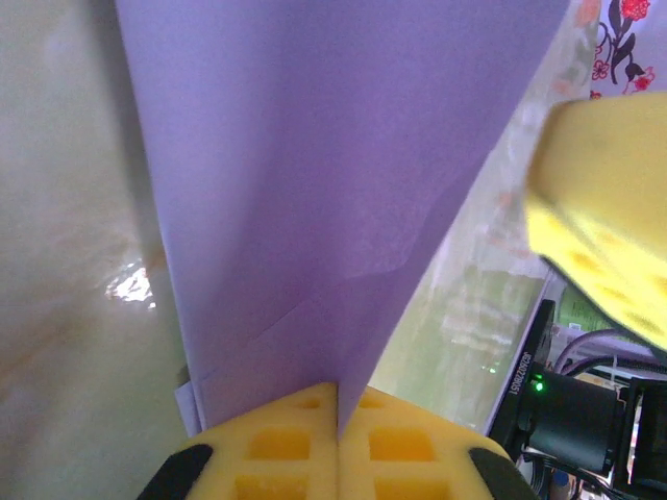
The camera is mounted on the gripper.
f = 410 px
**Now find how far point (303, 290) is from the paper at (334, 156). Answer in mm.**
25 mm.

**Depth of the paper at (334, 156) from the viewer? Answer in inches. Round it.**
3 in.

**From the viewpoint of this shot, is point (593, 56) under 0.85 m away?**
Yep.

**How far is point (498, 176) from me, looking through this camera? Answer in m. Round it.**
0.19 m.

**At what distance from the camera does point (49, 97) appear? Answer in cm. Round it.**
5 cm.

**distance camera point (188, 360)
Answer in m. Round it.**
0.07 m.

